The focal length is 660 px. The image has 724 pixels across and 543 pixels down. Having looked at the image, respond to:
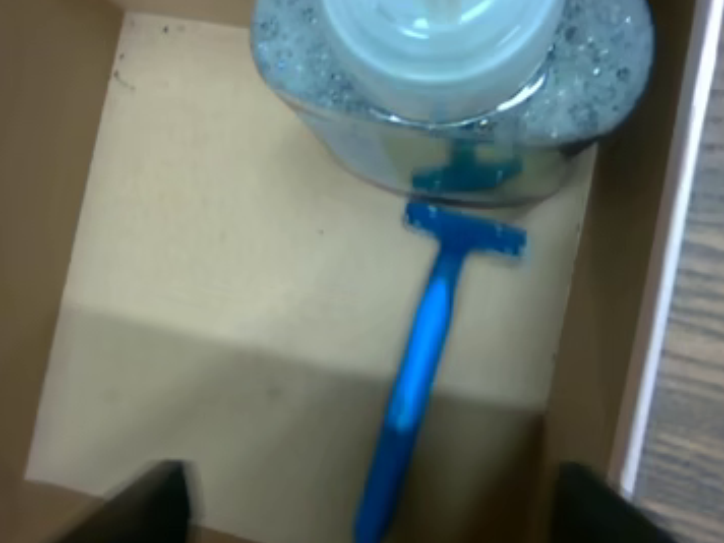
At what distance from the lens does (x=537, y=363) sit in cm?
22.3

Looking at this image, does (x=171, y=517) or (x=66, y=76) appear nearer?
(x=171, y=517)

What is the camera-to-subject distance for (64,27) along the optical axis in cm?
21.7

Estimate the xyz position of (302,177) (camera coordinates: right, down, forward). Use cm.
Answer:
(-2.2, -3.4, 23.7)

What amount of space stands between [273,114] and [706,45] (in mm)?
153

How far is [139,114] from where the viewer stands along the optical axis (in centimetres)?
24.8

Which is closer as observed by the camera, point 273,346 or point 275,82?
point 275,82

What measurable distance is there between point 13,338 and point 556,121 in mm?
194

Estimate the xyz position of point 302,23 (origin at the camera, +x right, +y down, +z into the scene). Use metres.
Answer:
(-0.012, -0.051, 0.135)

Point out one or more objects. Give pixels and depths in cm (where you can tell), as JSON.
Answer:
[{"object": "blue razor", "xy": [421, 373], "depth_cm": 21.5}, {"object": "clear bottle", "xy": [448, 35]}]

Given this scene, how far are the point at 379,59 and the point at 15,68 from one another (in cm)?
14.1

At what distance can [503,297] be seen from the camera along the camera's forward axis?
0.226 meters

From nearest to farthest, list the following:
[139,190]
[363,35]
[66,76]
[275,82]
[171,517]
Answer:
[171,517] → [363,35] → [275,82] → [66,76] → [139,190]

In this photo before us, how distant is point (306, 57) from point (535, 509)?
0.509 feet

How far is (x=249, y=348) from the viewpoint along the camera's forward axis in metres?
0.238

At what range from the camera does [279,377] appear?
9.31 inches

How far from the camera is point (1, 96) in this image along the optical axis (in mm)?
196

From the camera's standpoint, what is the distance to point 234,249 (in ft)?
0.789
